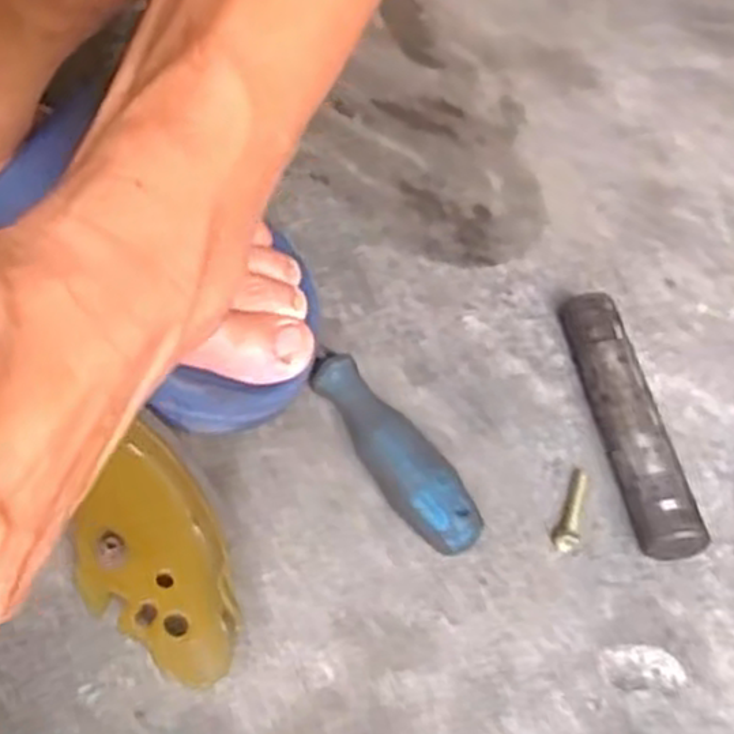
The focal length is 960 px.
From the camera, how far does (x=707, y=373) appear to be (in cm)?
50.8

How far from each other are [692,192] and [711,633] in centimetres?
26.5

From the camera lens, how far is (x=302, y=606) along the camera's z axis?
38.7 cm

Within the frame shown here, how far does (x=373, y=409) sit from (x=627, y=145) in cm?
28.0

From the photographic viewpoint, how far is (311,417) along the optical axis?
1.433ft

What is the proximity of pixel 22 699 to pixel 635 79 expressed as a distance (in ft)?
1.688

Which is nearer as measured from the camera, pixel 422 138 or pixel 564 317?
pixel 564 317

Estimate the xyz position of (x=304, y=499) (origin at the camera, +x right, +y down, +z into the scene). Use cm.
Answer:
(-2.9, 5.5, 41.3)

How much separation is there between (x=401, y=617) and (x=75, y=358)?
227 millimetres

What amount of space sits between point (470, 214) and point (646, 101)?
170 millimetres

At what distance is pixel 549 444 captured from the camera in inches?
18.17

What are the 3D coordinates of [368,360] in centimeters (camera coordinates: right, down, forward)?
(-0.2, -0.4, 46.4)

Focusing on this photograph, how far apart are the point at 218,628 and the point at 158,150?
0.631 feet

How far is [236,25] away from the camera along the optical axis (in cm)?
23.8

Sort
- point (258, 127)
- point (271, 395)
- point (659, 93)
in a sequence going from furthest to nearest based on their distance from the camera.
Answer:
1. point (659, 93)
2. point (271, 395)
3. point (258, 127)

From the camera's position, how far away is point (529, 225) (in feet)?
1.790

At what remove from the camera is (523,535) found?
428 mm

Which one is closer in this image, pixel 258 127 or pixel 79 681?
pixel 258 127

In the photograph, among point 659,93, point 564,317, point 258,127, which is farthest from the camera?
point 659,93

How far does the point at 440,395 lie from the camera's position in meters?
0.460

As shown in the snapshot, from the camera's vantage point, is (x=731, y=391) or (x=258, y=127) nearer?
(x=258, y=127)

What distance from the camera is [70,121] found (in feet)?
1.224

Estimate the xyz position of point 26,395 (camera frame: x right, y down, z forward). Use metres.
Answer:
(-0.071, 0.006, 0.191)
